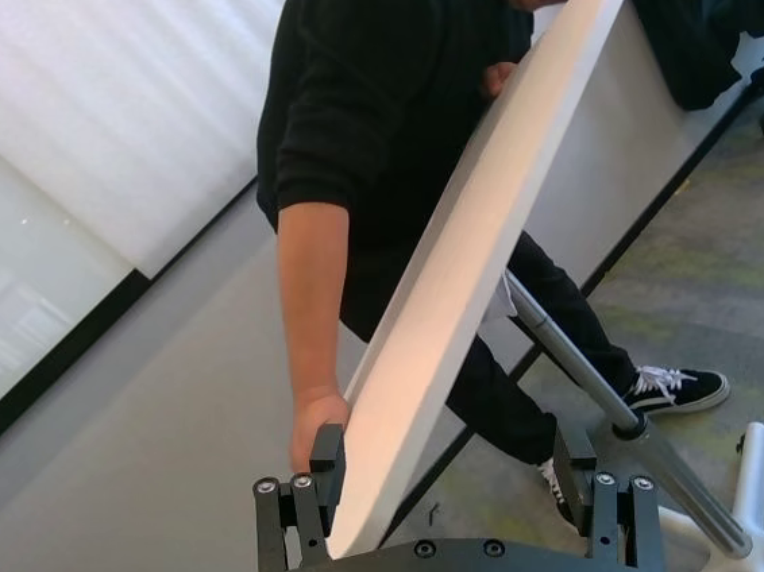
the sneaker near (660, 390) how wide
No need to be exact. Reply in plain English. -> For the sneaker near (660, 390), the width is 0.10 meters.
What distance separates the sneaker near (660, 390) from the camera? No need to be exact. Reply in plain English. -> Measured from the camera, the sneaker near (660, 390) is 1.19 meters away.
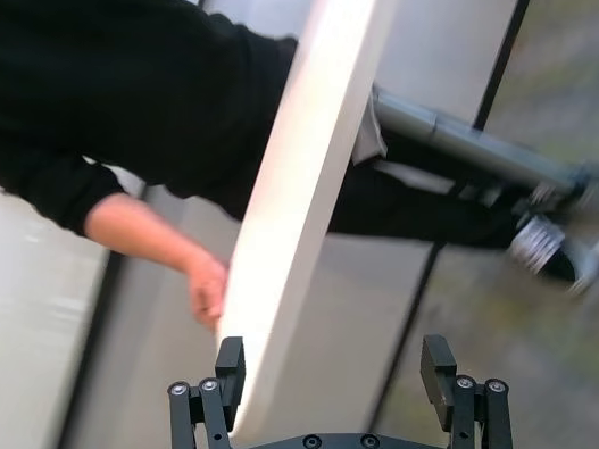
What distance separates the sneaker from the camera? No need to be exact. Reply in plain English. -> Measured from the camera, the sneaker is 0.99 meters away.
